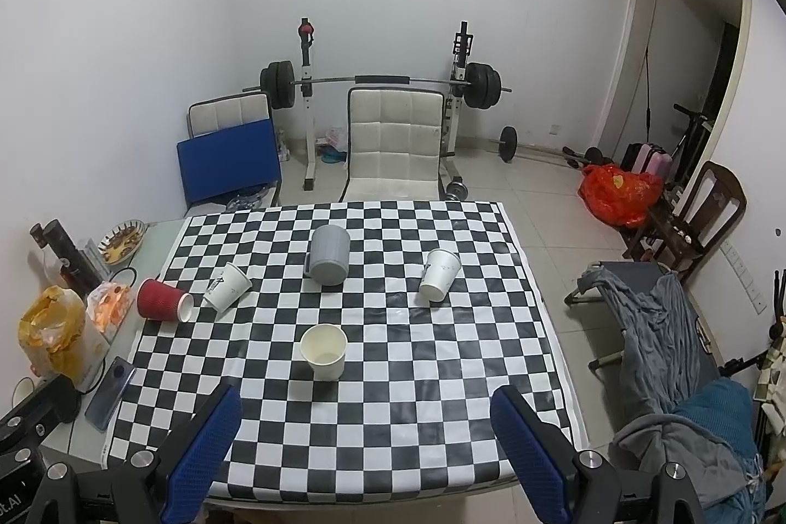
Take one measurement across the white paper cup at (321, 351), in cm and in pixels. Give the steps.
Physical size ≈ 7.0 cm
Endpoints: (300, 350), (344, 354)
Apparent size = √((344 - 300)² + (354 - 350)²) = 44 px
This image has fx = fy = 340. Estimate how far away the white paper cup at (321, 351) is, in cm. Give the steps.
Distance = focal length · physical size / apparent size = 340 · 7.0 / 44 = 54.1 cm
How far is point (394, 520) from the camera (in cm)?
100.1
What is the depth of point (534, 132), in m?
2.421
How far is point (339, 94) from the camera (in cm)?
211.9
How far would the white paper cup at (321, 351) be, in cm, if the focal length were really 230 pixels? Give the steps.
Distance = focal length · physical size / apparent size = 230 · 7.0 / 44 = 36.6 cm
